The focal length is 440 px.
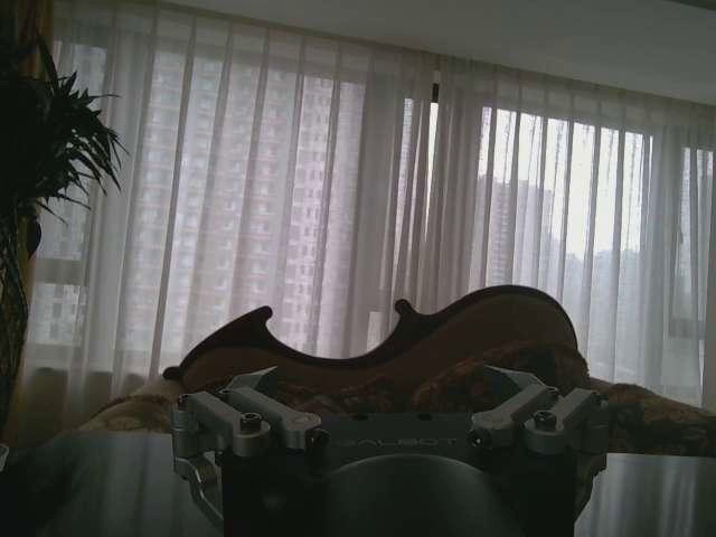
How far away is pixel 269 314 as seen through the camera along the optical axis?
168.0cm

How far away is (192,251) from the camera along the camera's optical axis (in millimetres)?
2167

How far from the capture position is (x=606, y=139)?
2.594 metres

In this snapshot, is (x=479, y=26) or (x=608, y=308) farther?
(x=608, y=308)

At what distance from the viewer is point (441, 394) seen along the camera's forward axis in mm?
1486

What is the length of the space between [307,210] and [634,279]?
196.6cm

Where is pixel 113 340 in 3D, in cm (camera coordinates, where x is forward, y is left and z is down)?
(210.2, 117.7, 32.9)

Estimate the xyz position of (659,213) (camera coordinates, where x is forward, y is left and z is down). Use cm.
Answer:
(263.9, -182.3, -35.7)

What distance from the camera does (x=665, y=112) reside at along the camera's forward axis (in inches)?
104.91

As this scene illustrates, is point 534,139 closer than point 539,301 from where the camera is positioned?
No

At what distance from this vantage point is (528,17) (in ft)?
6.044

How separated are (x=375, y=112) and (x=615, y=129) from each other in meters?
1.472

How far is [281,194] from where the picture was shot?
7.383 ft

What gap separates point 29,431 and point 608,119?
3494 millimetres

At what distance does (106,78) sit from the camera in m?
2.134

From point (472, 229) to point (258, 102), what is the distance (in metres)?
1.322

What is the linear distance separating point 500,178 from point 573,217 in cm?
49.3

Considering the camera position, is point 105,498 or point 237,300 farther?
point 237,300

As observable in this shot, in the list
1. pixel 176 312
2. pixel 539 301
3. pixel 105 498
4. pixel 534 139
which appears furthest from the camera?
pixel 534 139

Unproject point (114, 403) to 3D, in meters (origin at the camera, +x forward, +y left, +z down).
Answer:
(1.247, 0.696, 0.375)

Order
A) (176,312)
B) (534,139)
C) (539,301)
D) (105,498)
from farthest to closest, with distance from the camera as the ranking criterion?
(534,139), (176,312), (539,301), (105,498)

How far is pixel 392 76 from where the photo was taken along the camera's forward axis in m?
2.376

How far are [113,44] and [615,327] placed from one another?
3.092m
